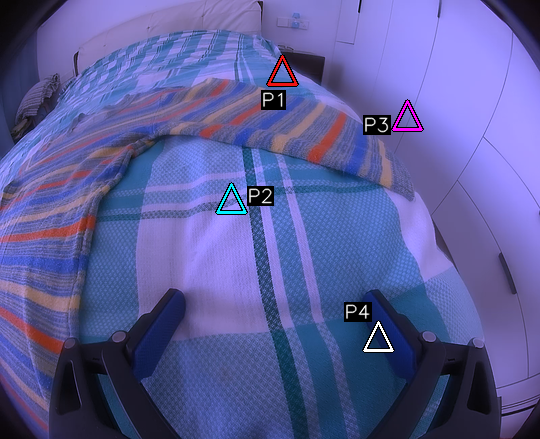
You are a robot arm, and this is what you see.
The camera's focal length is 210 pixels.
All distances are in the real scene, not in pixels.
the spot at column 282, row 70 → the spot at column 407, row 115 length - 0.778 m.
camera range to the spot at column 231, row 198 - 0.123 m.
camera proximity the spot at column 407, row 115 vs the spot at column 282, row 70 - The spot at column 282, row 70.
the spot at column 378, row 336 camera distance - 0.077 m.
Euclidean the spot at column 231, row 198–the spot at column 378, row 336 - 0.110 m.
